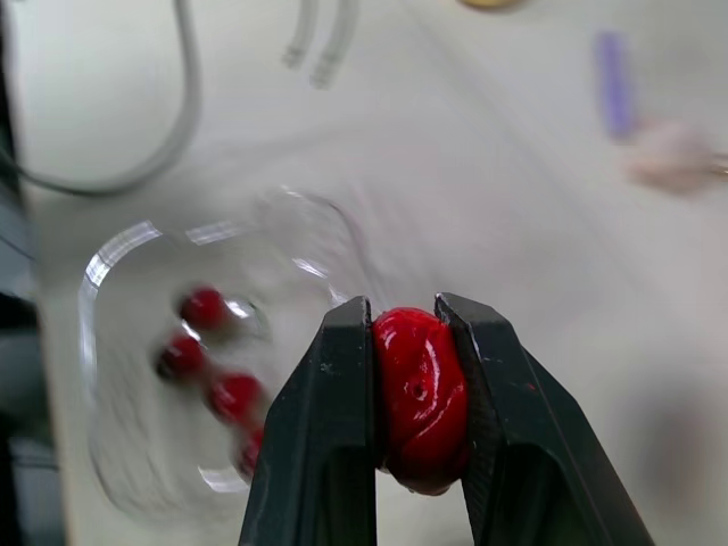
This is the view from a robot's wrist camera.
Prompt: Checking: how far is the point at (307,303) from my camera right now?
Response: approx. 30.5 cm

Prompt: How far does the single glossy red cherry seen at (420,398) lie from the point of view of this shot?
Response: approx. 6.9 cm

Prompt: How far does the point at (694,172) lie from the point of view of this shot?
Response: approx. 34.1 cm

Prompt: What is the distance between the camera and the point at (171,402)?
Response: approx. 27.3 cm

